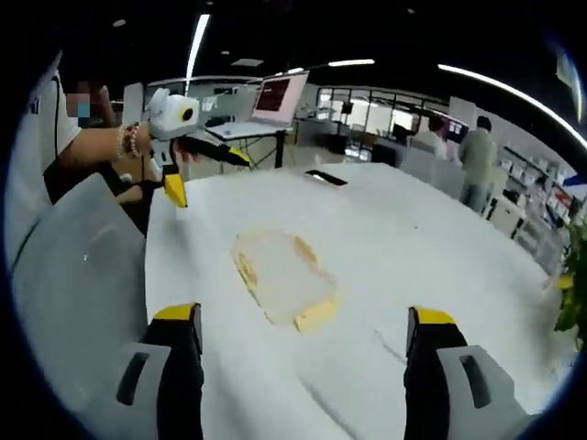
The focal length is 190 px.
Which is the closer of the two, the spot at [332, 356] or the spot at [202, 152]?
[A] the spot at [332, 356] [B] the spot at [202, 152]
[A]
Find the distance between the spot at [445, 308] and the camera.
[A] 148 mm [B] 395 mm [C] 91 mm [D] 242 mm
[D]
For this photo, is the spot at [195, 325] or the spot at [206, 372] closer to the camera?
[A] the spot at [206, 372] [B] the spot at [195, 325]
[B]
Depth estimate for the spot at [216, 150], please.
[A] 515 mm [B] 295 mm
[B]
Where along the depth axis is the spot at [202, 284], counting from the camera?
[A] 407 mm [B] 142 mm [C] 84 mm [D] 241 mm
[D]
